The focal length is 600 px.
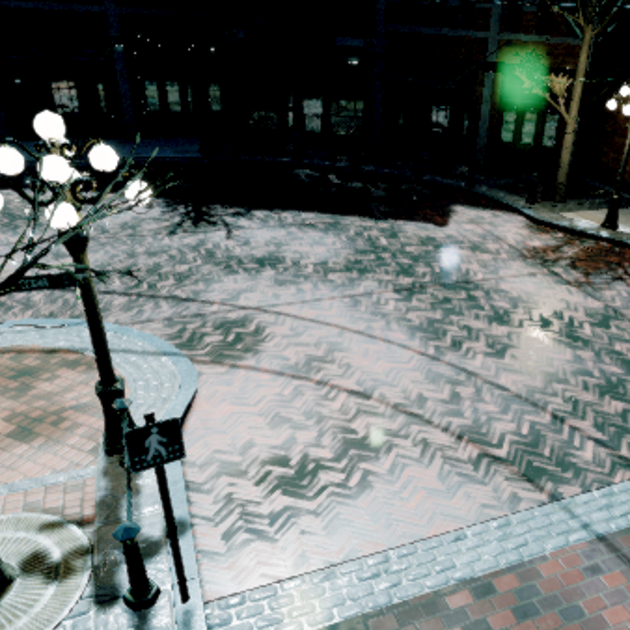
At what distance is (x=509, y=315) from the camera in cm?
1074

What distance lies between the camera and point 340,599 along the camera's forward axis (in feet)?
17.8

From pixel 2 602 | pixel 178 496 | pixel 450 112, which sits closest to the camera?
pixel 2 602

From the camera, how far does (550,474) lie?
6797mm

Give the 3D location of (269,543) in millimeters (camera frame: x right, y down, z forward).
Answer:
(-436, 2354, 6104)

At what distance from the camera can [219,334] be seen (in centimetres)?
1031

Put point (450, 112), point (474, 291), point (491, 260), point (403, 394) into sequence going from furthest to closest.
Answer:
point (450, 112) → point (491, 260) → point (474, 291) → point (403, 394)

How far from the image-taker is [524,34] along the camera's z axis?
18.9 m

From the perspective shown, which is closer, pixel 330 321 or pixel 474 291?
pixel 330 321

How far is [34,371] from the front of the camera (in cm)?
930

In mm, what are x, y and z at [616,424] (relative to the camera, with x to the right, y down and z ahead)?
(4179, 1508, 7633)

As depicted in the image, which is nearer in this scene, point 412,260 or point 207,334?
point 207,334

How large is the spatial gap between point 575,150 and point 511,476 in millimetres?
16098

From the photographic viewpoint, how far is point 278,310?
36.5ft

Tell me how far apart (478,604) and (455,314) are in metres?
6.33

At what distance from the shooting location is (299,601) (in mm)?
5457

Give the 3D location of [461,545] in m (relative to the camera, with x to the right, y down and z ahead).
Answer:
(1.54, 2.41, 5.92)

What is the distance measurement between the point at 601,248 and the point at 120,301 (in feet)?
35.8

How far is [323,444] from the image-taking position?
7521 mm

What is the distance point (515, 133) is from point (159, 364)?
1599 centimetres

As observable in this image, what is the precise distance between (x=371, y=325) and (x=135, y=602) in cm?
623

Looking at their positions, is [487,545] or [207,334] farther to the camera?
[207,334]

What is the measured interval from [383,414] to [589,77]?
51.9ft
